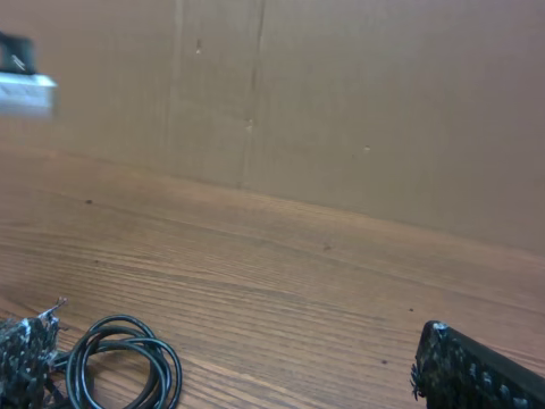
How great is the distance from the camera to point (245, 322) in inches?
14.24

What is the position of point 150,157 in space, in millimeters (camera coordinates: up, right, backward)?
(89, -230, -676)

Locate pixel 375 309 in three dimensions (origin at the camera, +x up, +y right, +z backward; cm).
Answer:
(-11.4, 11.0, -41.0)

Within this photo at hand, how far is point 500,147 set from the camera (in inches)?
21.94

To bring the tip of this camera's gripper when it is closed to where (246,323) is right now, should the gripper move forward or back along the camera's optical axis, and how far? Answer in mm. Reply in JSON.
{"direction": "forward", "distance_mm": 266}

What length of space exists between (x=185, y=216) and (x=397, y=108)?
35.3 centimetres

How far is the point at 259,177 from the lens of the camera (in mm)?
648

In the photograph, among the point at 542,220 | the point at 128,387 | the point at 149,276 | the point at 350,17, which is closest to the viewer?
the point at 128,387

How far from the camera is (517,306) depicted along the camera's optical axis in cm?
45.7

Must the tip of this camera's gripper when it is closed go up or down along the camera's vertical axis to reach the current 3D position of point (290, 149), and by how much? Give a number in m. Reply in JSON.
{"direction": "up", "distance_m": 0.126}

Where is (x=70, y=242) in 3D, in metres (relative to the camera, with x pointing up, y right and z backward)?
(-0.047, -0.249, -0.434)

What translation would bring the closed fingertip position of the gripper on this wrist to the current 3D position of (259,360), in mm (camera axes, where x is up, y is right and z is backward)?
(-102, -3, -227)

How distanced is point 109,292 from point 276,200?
1.094 ft

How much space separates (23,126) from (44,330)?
31.39 inches

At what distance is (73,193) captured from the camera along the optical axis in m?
0.550

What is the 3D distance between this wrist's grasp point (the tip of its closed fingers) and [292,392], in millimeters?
237

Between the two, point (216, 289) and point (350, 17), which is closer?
point (216, 289)

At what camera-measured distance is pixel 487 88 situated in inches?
20.98

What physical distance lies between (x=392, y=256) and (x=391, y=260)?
0.015 meters

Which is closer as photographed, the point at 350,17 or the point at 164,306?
the point at 164,306

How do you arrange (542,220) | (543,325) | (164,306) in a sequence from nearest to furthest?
(164,306)
(543,325)
(542,220)

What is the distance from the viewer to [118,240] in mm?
455

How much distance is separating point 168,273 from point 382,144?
0.378 meters

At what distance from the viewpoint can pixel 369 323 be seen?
389mm

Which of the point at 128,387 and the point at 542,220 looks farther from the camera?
the point at 542,220

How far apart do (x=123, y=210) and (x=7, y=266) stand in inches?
6.82

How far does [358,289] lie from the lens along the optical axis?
0.440 metres
